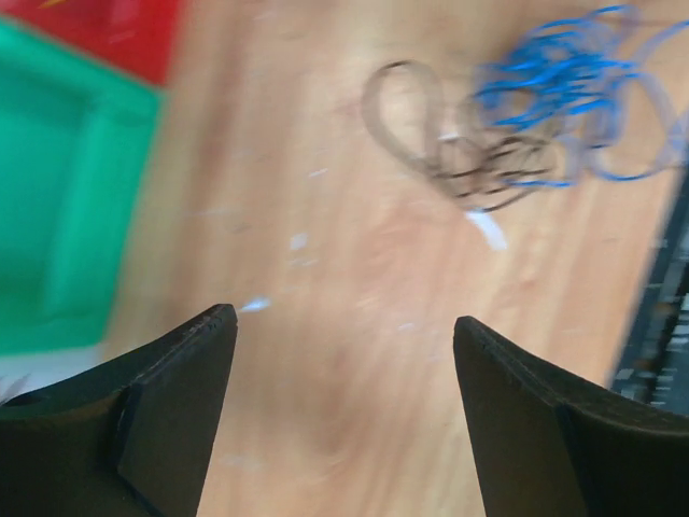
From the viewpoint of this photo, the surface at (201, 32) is 23.2 cm away.
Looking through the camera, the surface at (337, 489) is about 27.7 cm away.
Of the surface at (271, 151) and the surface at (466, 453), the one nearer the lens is the surface at (271, 151).
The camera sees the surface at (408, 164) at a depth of 25.6 cm.
